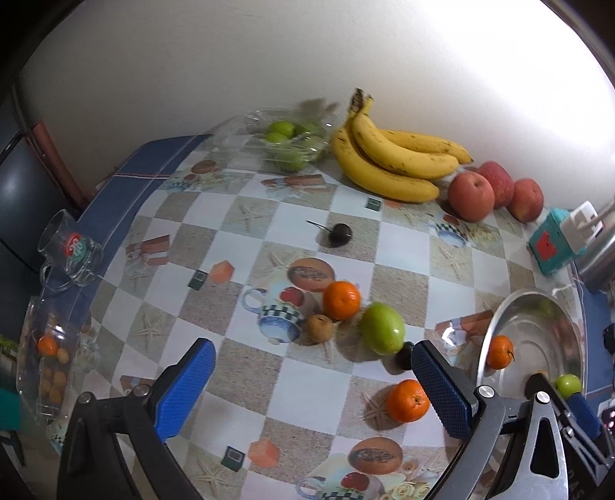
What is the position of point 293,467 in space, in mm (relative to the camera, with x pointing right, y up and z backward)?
(-16, -176, -157)

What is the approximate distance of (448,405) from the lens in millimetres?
67

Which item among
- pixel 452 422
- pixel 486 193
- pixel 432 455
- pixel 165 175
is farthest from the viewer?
pixel 165 175

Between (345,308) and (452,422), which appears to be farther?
(345,308)

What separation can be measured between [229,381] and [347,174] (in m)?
0.29

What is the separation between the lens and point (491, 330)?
0.18 m

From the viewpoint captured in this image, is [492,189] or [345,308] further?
[492,189]

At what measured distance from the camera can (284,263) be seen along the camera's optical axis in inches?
10.25

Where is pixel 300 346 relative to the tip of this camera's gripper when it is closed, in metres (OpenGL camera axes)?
(-0.010, -0.037, -0.086)

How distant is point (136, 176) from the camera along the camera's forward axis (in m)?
0.38

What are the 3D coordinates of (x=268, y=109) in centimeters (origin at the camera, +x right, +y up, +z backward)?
(-8.0, 30.0, -36.1)

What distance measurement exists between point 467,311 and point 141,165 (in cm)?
67.1

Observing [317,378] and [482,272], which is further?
[482,272]

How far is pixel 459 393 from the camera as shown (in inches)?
2.52

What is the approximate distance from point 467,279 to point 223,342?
0.28 m

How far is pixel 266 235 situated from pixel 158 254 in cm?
15.7

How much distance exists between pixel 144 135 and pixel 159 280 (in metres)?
0.51

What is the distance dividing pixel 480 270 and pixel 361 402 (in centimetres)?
21.4

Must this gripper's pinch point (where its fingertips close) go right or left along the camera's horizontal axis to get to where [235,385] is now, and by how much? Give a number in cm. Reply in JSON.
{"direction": "left", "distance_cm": 7.2}

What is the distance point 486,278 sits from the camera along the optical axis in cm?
23.8

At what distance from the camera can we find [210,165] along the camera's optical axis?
36.4 centimetres

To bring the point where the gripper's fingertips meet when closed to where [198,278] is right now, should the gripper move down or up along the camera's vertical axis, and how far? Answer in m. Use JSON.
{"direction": "up", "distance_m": 0.025}

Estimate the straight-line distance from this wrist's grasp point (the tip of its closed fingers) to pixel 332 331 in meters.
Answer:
0.08

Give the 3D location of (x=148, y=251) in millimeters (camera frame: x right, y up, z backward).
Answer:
(-232, 27, -277)

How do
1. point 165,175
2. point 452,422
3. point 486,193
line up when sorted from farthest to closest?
point 165,175 > point 486,193 > point 452,422

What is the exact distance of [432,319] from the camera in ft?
0.72

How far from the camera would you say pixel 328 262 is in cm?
25.9
